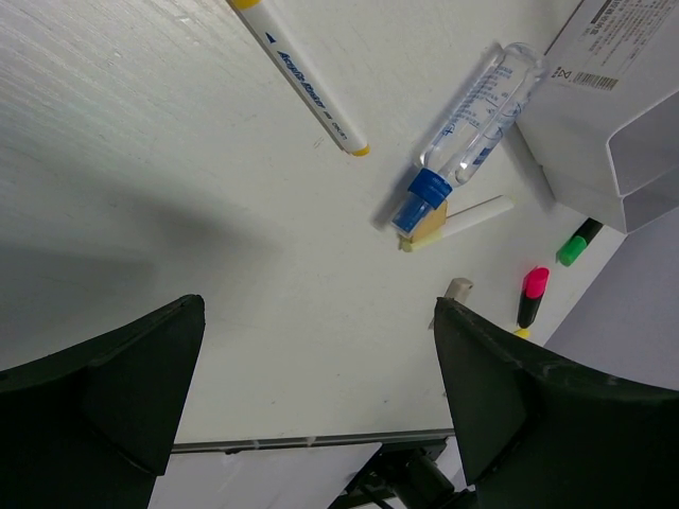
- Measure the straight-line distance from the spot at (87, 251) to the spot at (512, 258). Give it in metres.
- It comes to 0.390 metres.
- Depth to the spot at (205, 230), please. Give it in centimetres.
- The depth is 19.6 centimetres.
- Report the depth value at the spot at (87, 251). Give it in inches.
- That's 6.6 inches.
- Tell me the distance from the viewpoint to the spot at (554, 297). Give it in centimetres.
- About 59.2 centimetres from the camera.
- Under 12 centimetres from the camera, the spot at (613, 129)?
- no
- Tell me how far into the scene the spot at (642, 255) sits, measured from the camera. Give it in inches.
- Somewhere near 27.1 inches.
